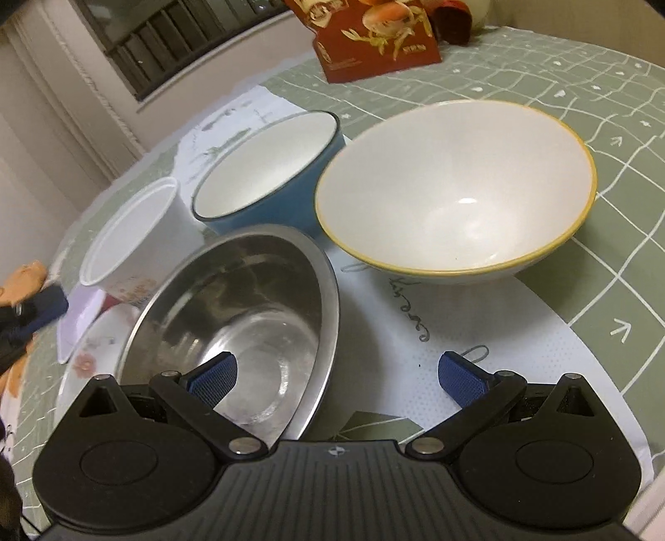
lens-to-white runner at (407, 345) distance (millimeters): 156
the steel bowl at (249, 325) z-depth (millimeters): 203
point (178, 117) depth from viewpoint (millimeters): 1718
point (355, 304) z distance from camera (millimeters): 185
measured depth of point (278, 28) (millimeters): 1507
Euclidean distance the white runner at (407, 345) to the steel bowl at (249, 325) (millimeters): 107
